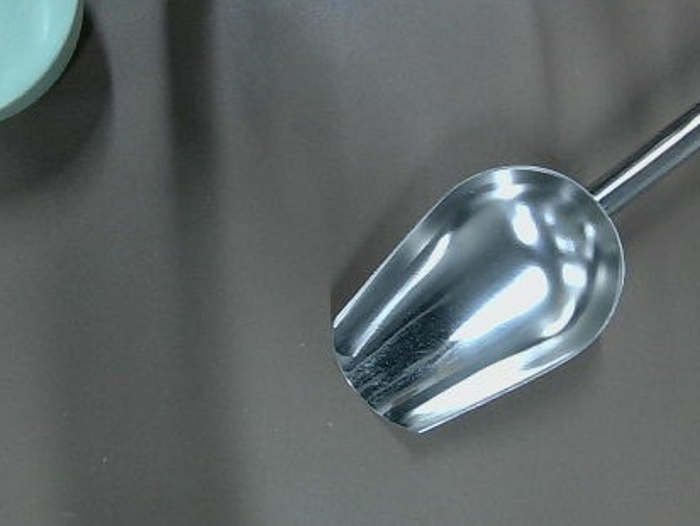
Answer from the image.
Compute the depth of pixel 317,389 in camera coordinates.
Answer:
~405 mm
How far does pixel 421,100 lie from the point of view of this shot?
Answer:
~417 mm
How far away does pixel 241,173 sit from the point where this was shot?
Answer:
~412 mm
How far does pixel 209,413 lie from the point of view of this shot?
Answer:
~403 mm
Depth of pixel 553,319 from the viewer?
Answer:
~389 mm
